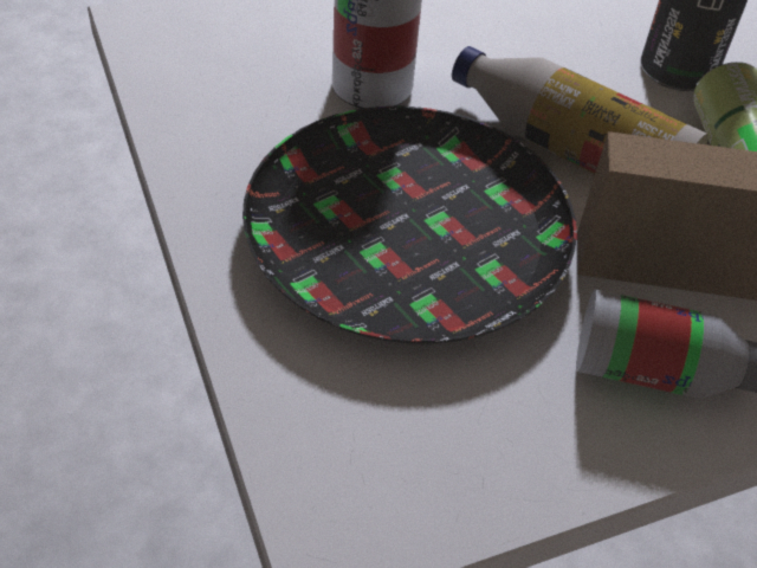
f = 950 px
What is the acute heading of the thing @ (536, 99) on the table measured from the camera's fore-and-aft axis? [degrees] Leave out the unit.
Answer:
56
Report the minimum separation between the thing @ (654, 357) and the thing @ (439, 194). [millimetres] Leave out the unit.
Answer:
22
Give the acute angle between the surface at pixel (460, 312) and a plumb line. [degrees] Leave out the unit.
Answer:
90
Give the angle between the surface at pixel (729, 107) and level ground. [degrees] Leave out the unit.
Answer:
44
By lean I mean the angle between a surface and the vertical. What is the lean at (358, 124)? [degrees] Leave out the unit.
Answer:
49
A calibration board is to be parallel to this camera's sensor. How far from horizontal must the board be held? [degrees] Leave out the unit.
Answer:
42
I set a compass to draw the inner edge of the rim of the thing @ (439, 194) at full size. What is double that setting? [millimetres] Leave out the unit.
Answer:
224
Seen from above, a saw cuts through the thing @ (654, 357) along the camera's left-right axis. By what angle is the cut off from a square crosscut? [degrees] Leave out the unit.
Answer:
80
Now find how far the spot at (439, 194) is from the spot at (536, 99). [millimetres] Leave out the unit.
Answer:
101
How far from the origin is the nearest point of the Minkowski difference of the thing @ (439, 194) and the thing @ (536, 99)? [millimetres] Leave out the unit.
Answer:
11
